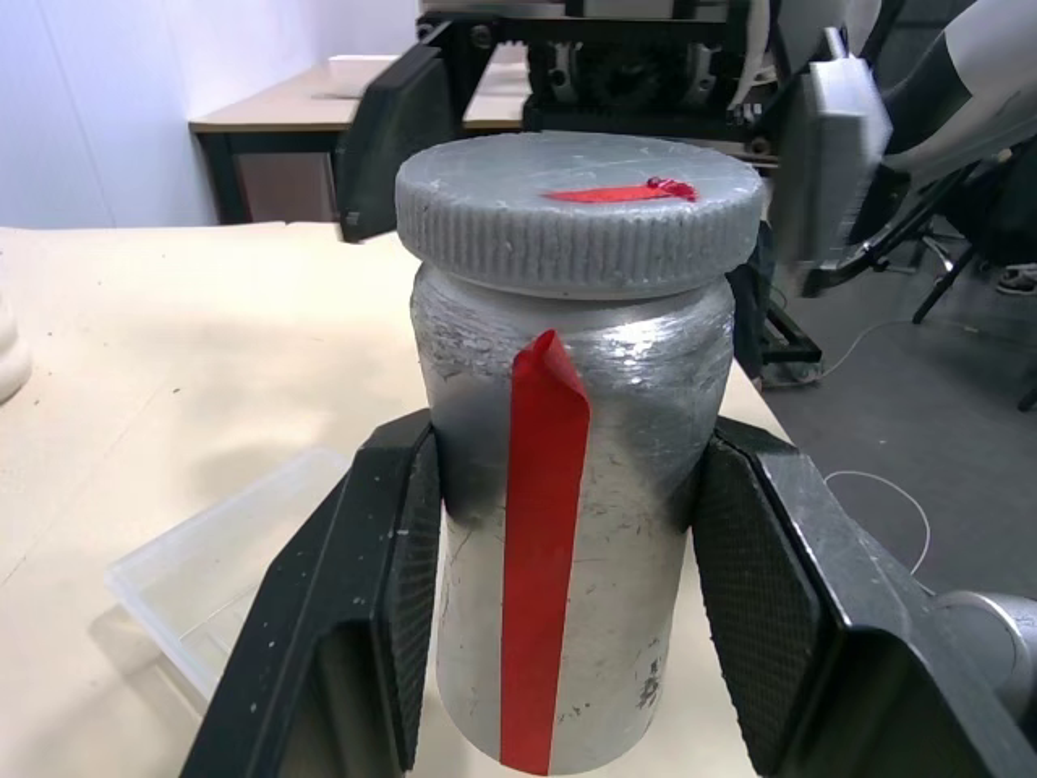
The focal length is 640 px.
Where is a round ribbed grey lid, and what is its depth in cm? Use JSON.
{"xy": [580, 206], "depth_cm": 6.7}
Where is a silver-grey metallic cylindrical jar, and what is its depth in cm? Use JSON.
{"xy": [567, 534], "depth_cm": 8.2}
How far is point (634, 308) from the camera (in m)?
0.073
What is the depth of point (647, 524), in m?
0.084
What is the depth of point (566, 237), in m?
0.066
